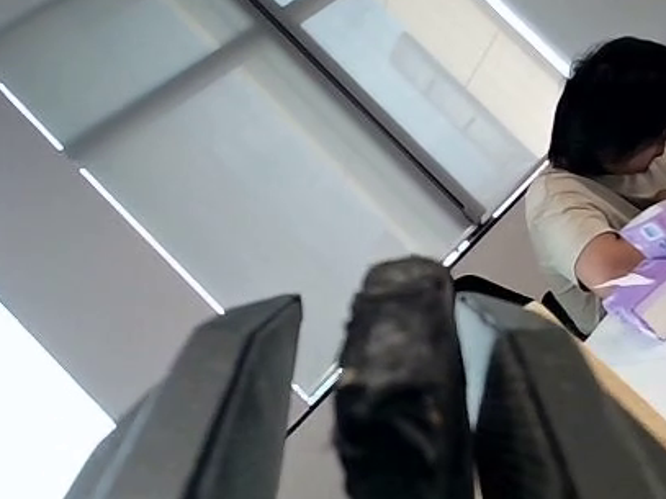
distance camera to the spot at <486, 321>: 0.080 metres.
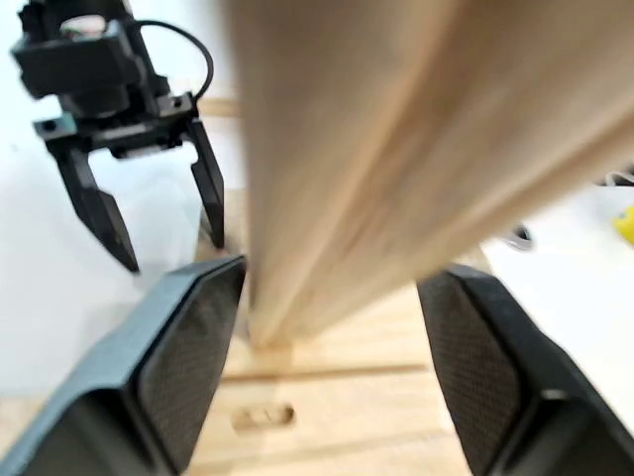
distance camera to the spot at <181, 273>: 0.074 metres.
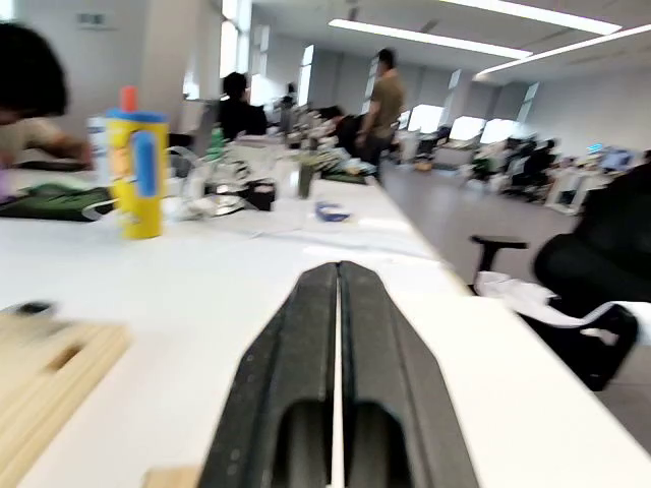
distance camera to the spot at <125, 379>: 0.283 metres.
